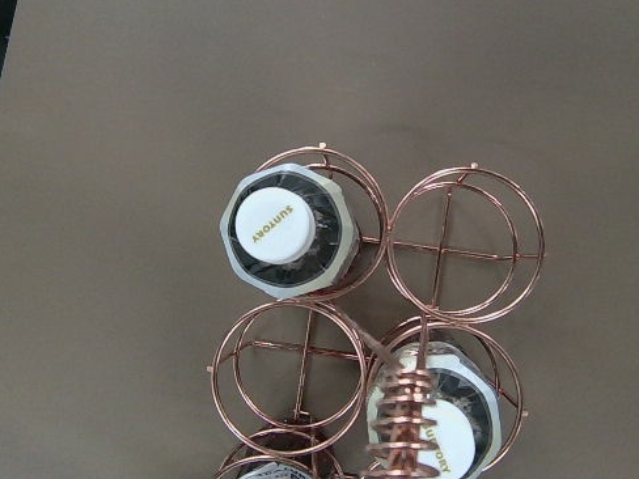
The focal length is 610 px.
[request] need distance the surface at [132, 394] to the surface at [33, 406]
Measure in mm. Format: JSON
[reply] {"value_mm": 78}
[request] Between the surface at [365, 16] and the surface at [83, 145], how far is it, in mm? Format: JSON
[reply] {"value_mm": 238}
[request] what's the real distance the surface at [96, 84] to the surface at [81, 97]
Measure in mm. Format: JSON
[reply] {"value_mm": 15}
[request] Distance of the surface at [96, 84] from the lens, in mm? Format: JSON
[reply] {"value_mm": 476}
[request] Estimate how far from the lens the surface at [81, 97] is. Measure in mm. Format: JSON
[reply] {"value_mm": 476}
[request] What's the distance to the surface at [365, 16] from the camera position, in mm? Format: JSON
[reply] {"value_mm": 463}
